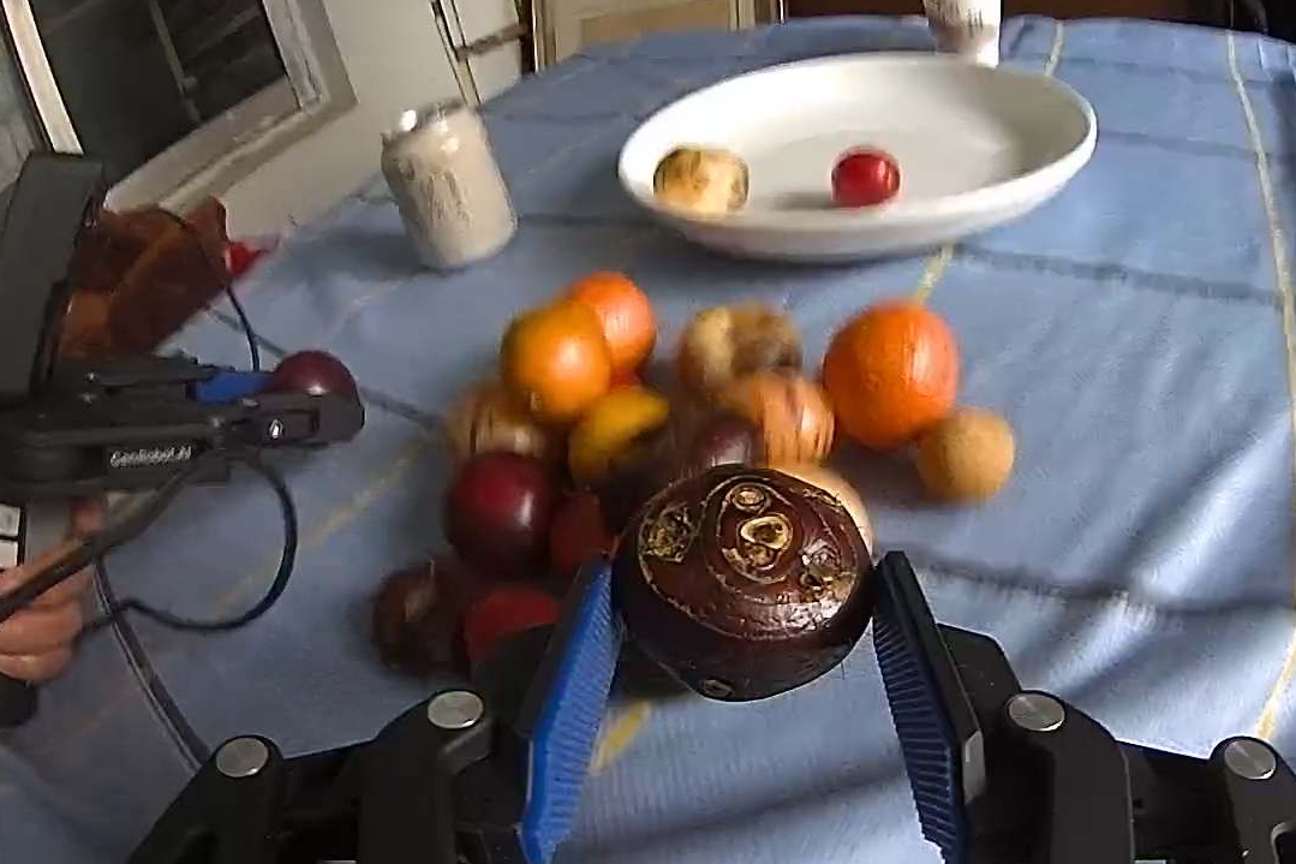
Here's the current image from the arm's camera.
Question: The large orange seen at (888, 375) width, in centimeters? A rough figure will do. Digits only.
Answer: 4

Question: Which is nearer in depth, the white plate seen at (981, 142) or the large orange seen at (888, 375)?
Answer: large orange

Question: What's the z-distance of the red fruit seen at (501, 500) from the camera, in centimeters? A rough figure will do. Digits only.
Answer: 21

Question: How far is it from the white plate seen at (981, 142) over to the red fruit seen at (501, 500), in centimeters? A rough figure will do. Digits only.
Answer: 33

